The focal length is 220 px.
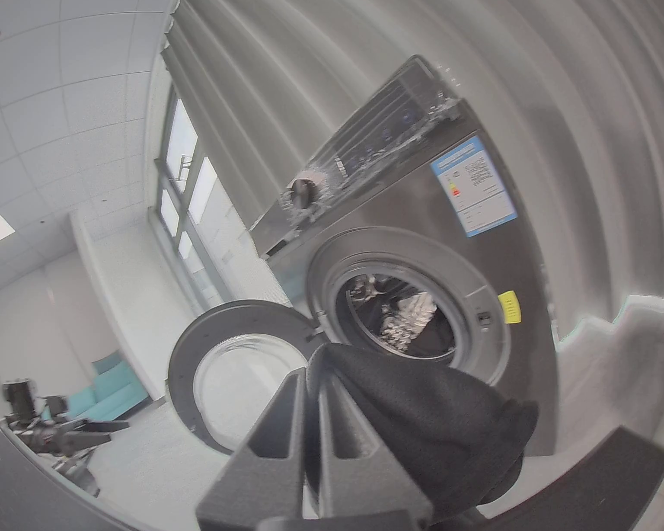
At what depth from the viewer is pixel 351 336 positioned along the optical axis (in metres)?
0.576

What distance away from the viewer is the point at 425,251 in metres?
0.330

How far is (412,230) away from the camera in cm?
32.4

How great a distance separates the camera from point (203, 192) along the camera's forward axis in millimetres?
2074

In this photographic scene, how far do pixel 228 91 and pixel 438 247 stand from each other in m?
1.283

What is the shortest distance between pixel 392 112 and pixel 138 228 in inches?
181.05

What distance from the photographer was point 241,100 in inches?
35.55

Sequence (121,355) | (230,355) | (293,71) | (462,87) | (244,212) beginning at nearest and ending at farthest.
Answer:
(462,87)
(230,355)
(293,71)
(244,212)
(121,355)

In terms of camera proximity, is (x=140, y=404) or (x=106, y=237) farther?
(x=106, y=237)

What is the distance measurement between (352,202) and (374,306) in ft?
1.646

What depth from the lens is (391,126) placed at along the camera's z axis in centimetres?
26.3

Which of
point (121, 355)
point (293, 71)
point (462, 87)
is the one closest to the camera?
point (462, 87)

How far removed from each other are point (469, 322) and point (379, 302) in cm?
46.9

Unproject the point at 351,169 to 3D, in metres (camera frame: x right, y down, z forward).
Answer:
(0.032, -0.147, 0.328)

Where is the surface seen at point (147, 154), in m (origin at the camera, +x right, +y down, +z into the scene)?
(-2.373, -1.429, 2.133)

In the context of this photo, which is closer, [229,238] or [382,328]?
[382,328]

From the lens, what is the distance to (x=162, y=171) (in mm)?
2353

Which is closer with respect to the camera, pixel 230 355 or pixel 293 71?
pixel 230 355

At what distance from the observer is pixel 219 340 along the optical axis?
19.31 inches

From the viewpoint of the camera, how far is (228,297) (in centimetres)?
259.4

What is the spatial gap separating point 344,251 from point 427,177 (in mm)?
212

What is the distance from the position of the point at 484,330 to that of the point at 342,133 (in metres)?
0.385

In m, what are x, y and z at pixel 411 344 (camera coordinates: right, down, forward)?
(0.239, 0.237, 0.641)
